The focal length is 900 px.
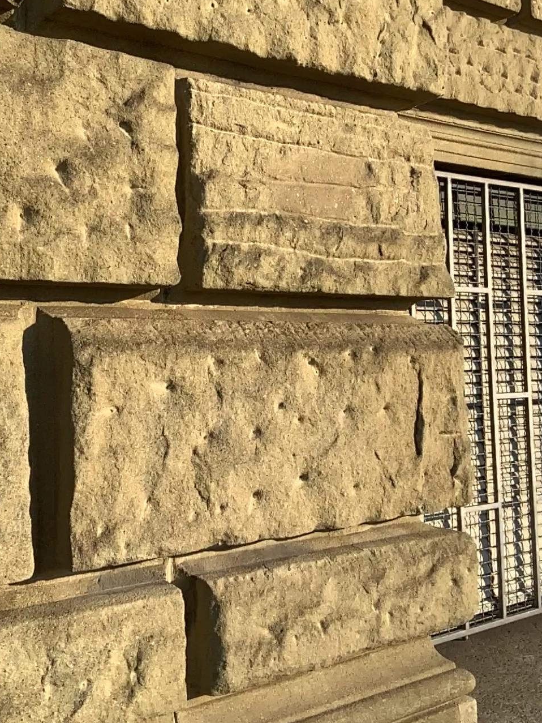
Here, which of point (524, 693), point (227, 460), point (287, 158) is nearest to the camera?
point (227, 460)

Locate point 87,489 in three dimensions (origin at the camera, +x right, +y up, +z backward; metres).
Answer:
(-0.32, -0.23, -1.60)

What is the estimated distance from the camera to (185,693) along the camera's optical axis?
174 cm

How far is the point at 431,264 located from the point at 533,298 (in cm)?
126

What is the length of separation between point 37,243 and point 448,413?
1.12 metres

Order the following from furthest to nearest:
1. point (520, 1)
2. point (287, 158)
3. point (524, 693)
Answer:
point (520, 1)
point (524, 693)
point (287, 158)

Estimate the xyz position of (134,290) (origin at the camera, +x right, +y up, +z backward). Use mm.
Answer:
(-263, 137, -1717)

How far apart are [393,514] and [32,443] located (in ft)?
2.88

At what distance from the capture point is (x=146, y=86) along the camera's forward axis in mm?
1710

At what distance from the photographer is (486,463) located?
10.8 feet

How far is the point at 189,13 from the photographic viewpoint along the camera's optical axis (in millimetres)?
1775

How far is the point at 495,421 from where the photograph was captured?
3.30 m

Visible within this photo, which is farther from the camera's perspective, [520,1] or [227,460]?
[520,1]

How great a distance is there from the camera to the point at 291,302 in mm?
1960

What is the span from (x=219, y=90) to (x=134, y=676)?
116 centimetres

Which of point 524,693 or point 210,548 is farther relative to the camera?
point 524,693

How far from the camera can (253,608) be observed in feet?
5.95

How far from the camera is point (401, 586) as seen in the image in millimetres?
2072

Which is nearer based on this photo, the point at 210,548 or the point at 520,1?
the point at 210,548

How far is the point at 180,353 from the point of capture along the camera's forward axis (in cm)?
172

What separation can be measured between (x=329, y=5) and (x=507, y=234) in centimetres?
144

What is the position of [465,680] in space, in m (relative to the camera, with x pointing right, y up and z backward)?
(0.47, -0.77, -2.29)

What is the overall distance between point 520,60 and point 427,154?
1.01 meters
